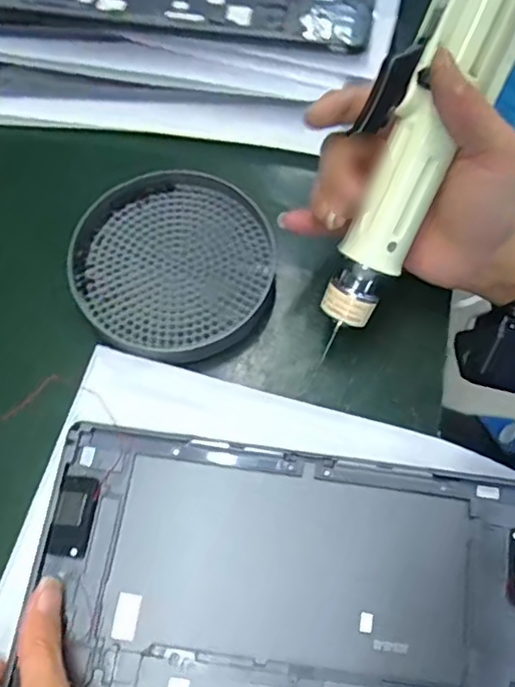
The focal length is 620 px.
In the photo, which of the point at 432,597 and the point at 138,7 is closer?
the point at 432,597

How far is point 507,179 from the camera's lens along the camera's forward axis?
283 millimetres

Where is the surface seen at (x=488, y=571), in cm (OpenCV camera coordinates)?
(11.6, 11.5, 29.9)

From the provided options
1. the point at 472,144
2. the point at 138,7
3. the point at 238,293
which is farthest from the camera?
the point at 138,7

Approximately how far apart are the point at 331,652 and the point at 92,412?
0.562 ft

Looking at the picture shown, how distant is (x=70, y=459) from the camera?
324 millimetres

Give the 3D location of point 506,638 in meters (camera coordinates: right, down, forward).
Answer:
(0.122, 0.144, 0.286)

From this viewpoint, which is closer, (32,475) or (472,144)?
(472,144)

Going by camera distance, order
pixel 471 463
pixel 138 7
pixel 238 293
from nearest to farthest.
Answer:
pixel 471 463 < pixel 238 293 < pixel 138 7

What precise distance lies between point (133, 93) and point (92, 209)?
85 mm

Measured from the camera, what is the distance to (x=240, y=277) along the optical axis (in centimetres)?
36.5

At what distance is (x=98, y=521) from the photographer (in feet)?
1.03

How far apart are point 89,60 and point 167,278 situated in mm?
150

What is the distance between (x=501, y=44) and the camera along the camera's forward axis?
290 millimetres

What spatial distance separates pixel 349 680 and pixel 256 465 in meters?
0.11

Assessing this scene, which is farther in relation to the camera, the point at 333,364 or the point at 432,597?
the point at 333,364

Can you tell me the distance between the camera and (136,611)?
0.30 metres

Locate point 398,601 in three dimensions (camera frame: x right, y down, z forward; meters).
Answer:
(0.070, 0.129, 0.298)

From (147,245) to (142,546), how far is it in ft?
0.57

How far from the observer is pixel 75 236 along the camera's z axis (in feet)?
1.23

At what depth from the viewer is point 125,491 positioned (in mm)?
322

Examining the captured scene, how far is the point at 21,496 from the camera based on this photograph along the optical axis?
1.072 ft

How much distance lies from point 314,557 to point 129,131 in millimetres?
288
